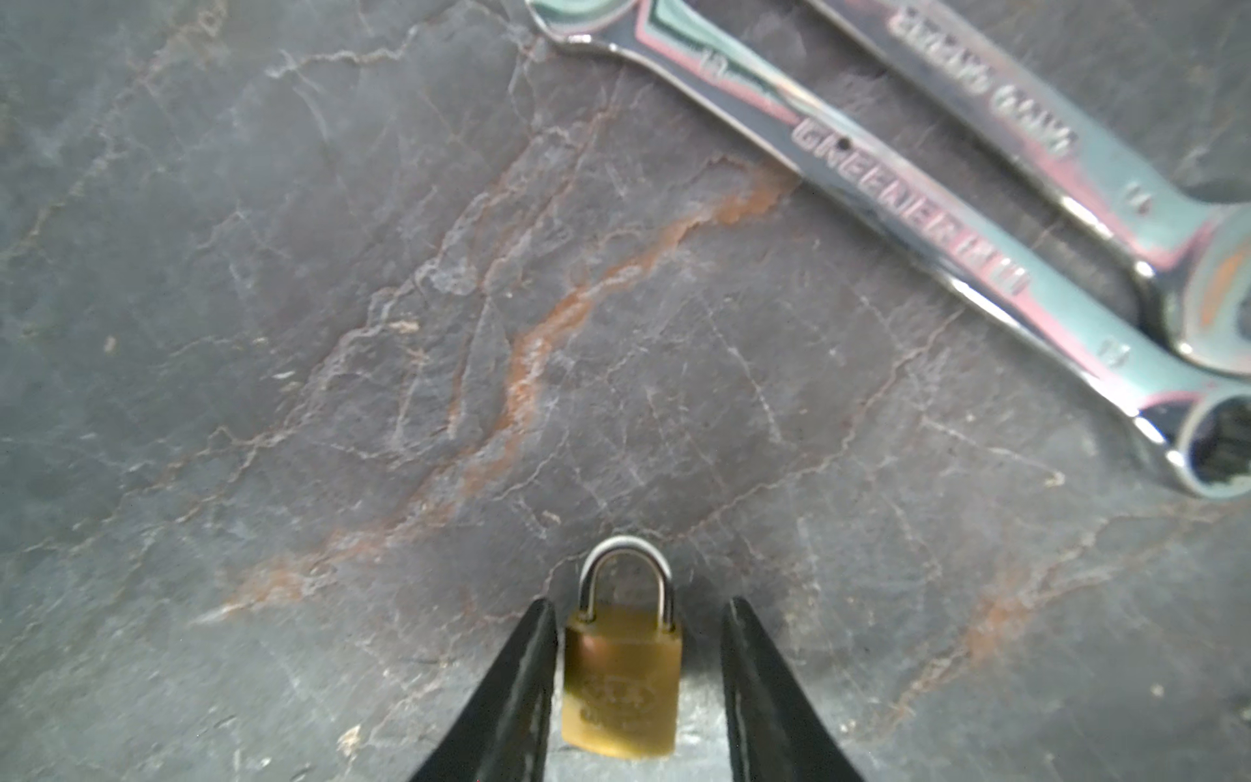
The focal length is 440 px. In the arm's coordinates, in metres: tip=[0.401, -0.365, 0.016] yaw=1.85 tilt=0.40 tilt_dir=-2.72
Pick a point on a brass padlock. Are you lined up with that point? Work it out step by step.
Brass padlock: pixel (623, 644)
Spot straight below the gripper: (629, 630)
Gap right in the image ≈ -0.001 m
Gap up in the image ≈ -0.001 m
Image right, in the arm's axes = (cos(yaw), sin(yaw)) = (cos(1.85), sin(1.85)) = (-0.276, 0.961)
Image up, in the arm's axes = (-sin(yaw), cos(yaw)) = (-0.961, -0.276)
Move = gap right × image right + gap up × image up = -0.001 × (-0.276, 0.961) + (-0.001) × (-0.961, -0.276) = (0.001, -0.001) m
Goal = tip + move = (0.401, -0.365) + (0.001, -0.001) = (0.402, -0.366) m
Distance to move = √(0.001² + (-0.001)²) = 0.001 m
Lined up (within 0.02 m)? 0.001 < 0.02, so yes
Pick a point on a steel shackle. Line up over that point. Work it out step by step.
Steel shackle: pixel (623, 544)
Spot straight below the gripper: (629, 630)
Gap right in the image ≈ -0.002 m
Gap up in the image ≈ 0.016 m
Image right, in the arm's axes = (cos(yaw), sin(yaw)) = (cos(1.85), sin(1.85)) = (-0.276, 0.961)
Image up, in the arm's axes = (-sin(yaw), cos(yaw)) = (-0.961, -0.276)
Move = gap right × image right + gap up × image up = -0.002 × (-0.276, 0.961) + 0.016 × (-0.961, -0.276) = (-0.015, -0.006) m
Goal = tip + move = (0.401, -0.365) + (-0.015, -0.006) = (0.386, -0.371) m
Distance to move = √((-0.015)² + (-0.006)²) = 0.016 m
Lined up before the move (within 0.02 m)? 0.016 < 0.02, so yes
